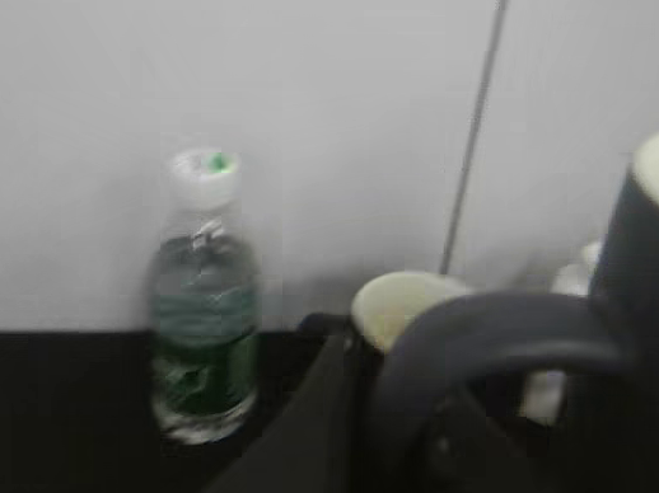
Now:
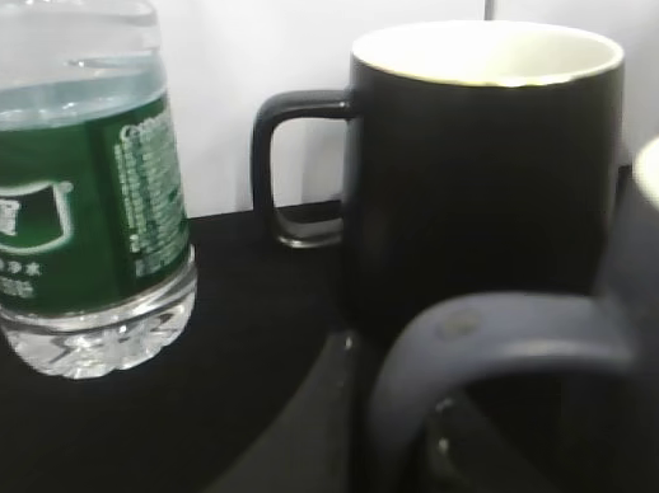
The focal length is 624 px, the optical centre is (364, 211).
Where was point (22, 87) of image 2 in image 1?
[197, 329]
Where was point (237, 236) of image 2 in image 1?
[276, 358]
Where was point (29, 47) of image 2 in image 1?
[203, 313]
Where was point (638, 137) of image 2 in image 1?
hidden
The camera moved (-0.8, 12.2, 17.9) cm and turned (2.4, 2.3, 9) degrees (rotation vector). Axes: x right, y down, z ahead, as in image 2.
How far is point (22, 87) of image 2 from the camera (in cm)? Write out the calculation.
Same point in image 1: (197, 329)
Lens distortion: small
Corrected for the turn = (197, 329) rotated by (-2.4, -2.3, -9) degrees = (191, 385)
Disparity in y = 385 - 87 = 298 px
Pixels from centre = 385 - 211 = 174 px
Depth = (focal length × move down - pixels from centre × move ahead) / disparity = (624 × 12.2 - 174 × 17.9) / 298 = (7612.8 - 3114.6) / 298 = 4498.2 / 298 = 15.1 cm
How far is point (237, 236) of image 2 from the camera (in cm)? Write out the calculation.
Same point in image 1: (276, 358)
Lens distortion: small
Corrected for the turn = (276, 358) rotated by (-2.4, -2.3, -9) degrees = (276, 401)
Disparity in y = 401 - 236 = 165 px
Pixels from centre = 401 - 211 = 190 px
Depth = (focal length × move down - pixels from centre × move ahead) / disparity = (624 × 12.2 - 190 × 17.9) / 165 = (7612.8 - 3401) / 165 = 4211.8 / 165 = 25.5 cm
